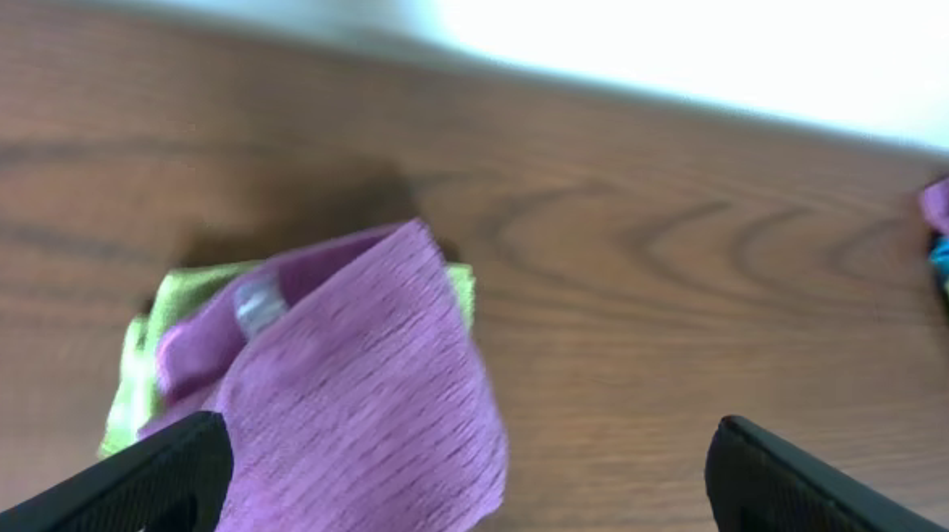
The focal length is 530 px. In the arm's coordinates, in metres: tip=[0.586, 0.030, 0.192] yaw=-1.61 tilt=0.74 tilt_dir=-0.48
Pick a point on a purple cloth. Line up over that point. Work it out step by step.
Purple cloth: pixel (351, 397)
Where the gripper would land: (345, 397)
Offset right in the image ≈ 0.002 m
Offset up in the image ≈ 0.000 m
Image right, in the arm's axes = (cos(yaw), sin(yaw)) = (cos(-1.61), sin(-1.61)) = (-0.039, -0.999)
Image up, in the arm's axes = (-sin(yaw), cos(yaw)) = (0.999, -0.039)
Move = offset right × image right + offset up × image up = 0.002 × (-0.039, -0.999) + 0.000 × (0.999, -0.039) = (0.000, -0.002) m
Goal = tip + move = (0.586, 0.030) + (0.000, -0.002) = (0.586, 0.028) m
Length of the move = √(0.000² + (-0.002)²) = 0.002 m
Lined up to begin with (within 0.02 m)? 0.002 < 0.02, so yes
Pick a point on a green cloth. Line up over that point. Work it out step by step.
Green cloth: pixel (189, 286)
Where the gripper would land: (345, 397)
Offset right in the image ≈ -0.065 m
Offset up in the image ≈ 0.045 m
Image right, in the arm's axes = (cos(yaw), sin(yaw)) = (cos(-1.61), sin(-1.61)) = (-0.039, -0.999)
Image up, in the arm's axes = (-sin(yaw), cos(yaw)) = (0.999, -0.039)
Move = offset right × image right + offset up × image up = -0.065 × (-0.039, -0.999) + 0.045 × (0.999, -0.039) = (0.047, 0.063) m
Goal = tip + move = (0.586, 0.030) + (0.047, 0.063) = (0.633, 0.093) m
Length of the move = √(0.047² + 0.063²) = 0.079 m
Lined up to begin with (within 0.02 m)? 0.079 ≥ 0.02, so no
